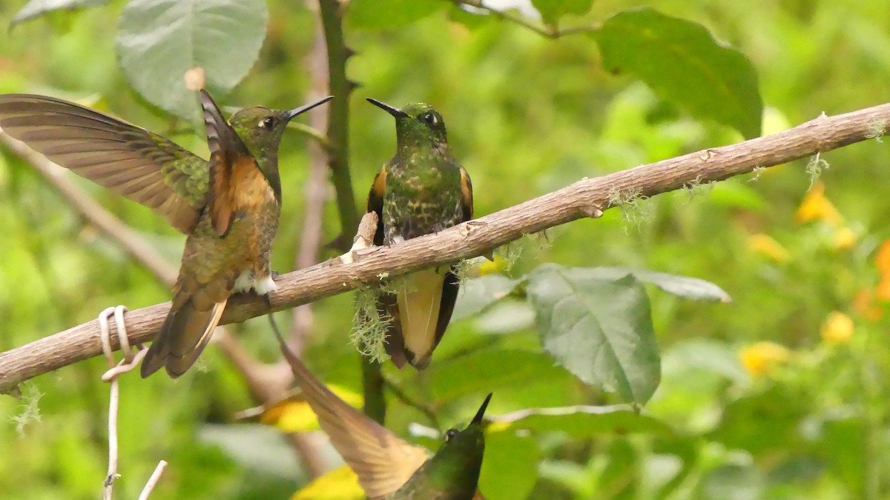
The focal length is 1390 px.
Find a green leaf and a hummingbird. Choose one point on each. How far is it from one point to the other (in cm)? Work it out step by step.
Green leaf: at (583, 421), depth ≈ 48.4 cm
Hummingbird: at (413, 215), depth ≈ 51.9 cm
Difference across the image ≈ 9.4 cm
Depth difference = 51.9 - 48.4 = 3.5 cm
Distance = sqrt(difference across the image^2 + depth difference^2) = sqrt(9.4^2 + 3.5^2) = 10.0 cm
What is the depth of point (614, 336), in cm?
45.4
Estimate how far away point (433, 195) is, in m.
0.518
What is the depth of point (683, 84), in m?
0.491
